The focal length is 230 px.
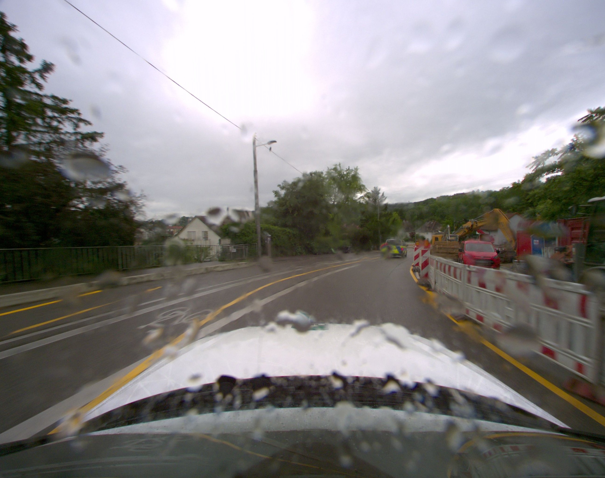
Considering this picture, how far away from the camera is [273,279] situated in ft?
27.5

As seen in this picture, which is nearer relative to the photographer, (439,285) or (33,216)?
(439,285)

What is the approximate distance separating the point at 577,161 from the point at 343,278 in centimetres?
1086

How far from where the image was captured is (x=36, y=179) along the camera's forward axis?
23.6 ft

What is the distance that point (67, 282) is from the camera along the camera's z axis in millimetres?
6815

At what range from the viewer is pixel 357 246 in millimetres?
38707

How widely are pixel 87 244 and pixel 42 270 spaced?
3.11m

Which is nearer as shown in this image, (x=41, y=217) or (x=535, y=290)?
(x=535, y=290)

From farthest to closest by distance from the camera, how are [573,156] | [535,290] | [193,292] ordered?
[573,156] > [193,292] > [535,290]

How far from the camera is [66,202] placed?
7.87 m

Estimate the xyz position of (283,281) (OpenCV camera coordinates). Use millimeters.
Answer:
(-848, 1546, 8125)

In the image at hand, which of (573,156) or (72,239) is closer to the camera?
(72,239)

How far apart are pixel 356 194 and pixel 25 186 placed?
119 ft

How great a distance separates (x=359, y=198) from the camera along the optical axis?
3791 cm

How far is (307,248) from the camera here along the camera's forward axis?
23222mm

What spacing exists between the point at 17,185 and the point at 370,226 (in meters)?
47.6

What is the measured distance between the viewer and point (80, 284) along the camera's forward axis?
640 cm

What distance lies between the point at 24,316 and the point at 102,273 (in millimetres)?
5002

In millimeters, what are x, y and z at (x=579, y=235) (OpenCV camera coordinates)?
(6616, -62, 5499)

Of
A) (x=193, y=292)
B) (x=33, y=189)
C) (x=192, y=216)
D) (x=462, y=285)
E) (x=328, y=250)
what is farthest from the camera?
(x=192, y=216)

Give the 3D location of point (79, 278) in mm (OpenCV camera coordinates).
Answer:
(-8155, 1455, 8114)

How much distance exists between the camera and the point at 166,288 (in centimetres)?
668

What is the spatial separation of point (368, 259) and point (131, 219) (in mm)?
16539
